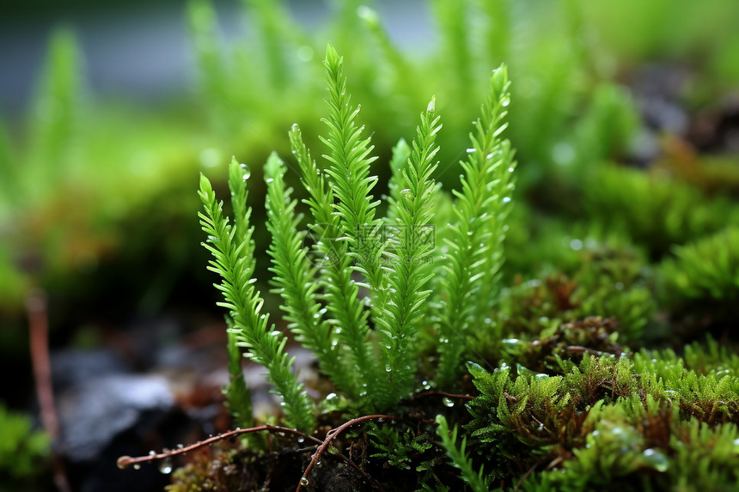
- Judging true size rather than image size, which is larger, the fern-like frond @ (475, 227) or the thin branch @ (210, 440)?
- the fern-like frond
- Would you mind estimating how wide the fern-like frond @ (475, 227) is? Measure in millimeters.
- roughly 11 millimetres
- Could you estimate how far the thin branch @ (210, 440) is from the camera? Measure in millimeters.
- roughly 144 millimetres
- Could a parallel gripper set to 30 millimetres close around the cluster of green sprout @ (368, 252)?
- no
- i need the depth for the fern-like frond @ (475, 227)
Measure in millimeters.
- roughly 145 millimetres
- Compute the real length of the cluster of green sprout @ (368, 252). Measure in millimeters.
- roughly 96 millimetres
